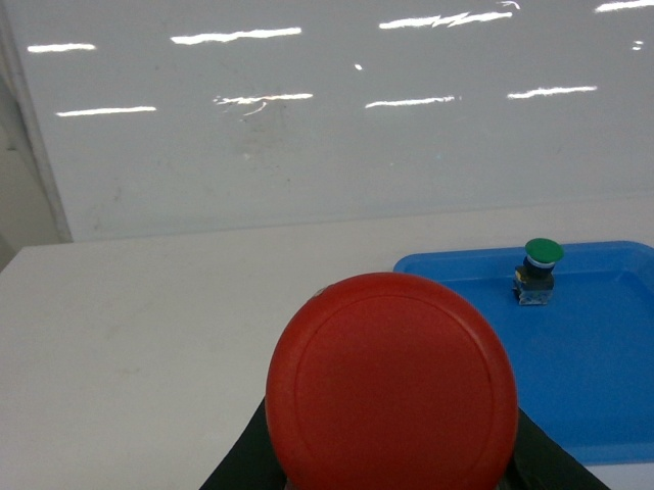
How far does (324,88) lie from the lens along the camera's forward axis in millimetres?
581

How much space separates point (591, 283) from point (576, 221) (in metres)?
0.142

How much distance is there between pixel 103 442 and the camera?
0.388 metres

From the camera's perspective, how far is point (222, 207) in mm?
644

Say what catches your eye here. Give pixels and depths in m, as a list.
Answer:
- red push-button [390, 383]: 0.063 m

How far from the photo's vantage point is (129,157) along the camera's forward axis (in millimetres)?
607

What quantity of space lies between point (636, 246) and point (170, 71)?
0.647m

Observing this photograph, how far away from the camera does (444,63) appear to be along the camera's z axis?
0.577m

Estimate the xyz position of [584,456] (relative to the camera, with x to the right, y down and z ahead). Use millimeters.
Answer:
(192, 155, 319)

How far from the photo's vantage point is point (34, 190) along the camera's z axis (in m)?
0.636

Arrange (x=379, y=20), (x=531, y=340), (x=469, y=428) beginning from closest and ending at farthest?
1. (x=469, y=428)
2. (x=531, y=340)
3. (x=379, y=20)

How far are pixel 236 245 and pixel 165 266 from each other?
0.103 meters

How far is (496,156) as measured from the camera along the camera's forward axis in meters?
0.632

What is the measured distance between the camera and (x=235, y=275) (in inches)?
21.86

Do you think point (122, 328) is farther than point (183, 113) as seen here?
No

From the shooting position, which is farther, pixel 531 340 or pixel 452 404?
pixel 531 340

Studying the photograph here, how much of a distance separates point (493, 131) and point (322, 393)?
0.640m

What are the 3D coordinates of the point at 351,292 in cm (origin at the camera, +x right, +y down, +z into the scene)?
(0.2, 0.6, 6.7)
